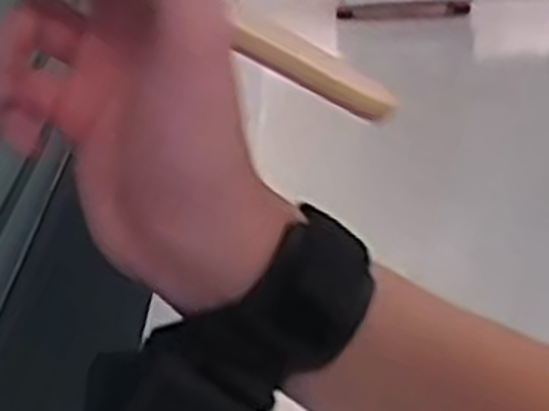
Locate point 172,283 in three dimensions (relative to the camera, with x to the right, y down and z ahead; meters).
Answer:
(-0.030, 0.023, 0.300)

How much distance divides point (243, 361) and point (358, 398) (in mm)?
43

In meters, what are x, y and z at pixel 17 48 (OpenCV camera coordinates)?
(-0.080, -0.049, 0.313)

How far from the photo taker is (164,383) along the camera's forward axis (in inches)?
11.83

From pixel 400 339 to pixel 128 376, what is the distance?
8.7cm

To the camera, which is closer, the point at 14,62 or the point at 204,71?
the point at 204,71

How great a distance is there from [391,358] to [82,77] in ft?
0.438

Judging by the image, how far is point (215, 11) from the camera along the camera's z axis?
28.0 centimetres

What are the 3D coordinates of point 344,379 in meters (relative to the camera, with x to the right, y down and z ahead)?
(0.022, 0.055, 0.329)

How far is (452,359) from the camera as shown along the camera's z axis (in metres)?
0.332

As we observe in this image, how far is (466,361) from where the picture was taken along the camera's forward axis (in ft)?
1.096

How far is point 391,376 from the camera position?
328 millimetres

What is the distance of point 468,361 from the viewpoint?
33.5 centimetres

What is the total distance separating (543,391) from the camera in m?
0.345

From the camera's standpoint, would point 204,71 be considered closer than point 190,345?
Yes

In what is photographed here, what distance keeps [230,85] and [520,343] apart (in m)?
0.141

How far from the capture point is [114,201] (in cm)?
30.0

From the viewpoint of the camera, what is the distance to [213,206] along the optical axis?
277 mm

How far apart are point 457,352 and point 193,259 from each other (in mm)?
100

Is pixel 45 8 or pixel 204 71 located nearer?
pixel 204 71
